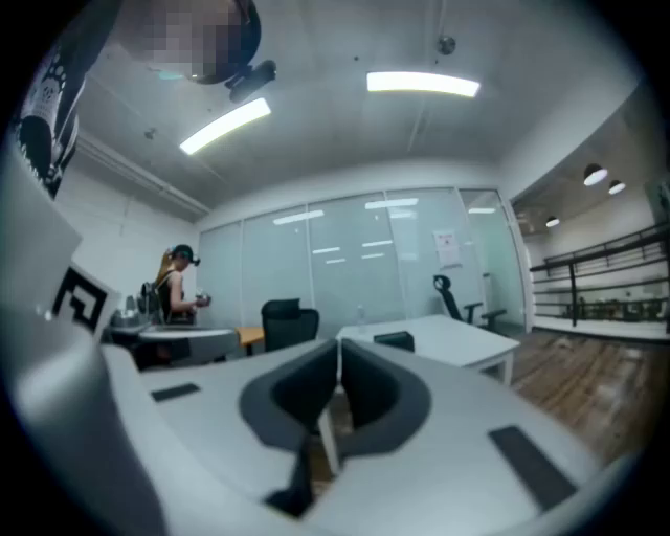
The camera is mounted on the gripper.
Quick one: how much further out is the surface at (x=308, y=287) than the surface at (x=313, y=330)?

Approx. 0.80 m.

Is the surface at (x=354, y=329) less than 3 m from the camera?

Yes.

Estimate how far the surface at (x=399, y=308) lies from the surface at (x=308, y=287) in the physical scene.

Approx. 1.12 m.

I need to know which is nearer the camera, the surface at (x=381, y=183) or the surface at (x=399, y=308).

The surface at (x=399, y=308).

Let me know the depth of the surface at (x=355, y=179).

Approx. 2.09 m.

